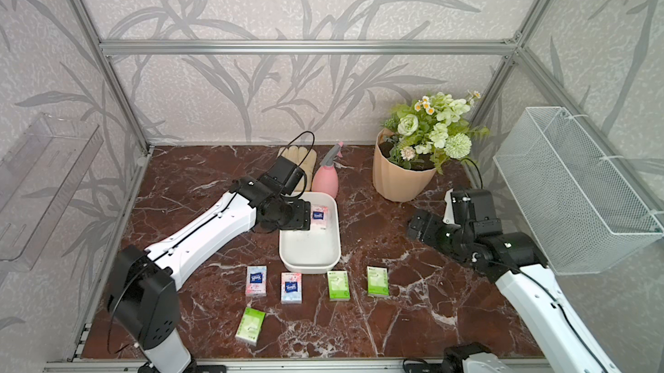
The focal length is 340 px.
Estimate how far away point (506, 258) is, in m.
0.50
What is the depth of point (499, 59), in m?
1.01
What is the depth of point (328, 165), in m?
0.97
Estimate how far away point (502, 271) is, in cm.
49.9
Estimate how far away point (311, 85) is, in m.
1.09
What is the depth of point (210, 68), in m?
1.04
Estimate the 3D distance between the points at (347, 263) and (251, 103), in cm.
60.1
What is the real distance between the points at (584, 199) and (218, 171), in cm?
95.7
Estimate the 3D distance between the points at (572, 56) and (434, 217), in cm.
54.5
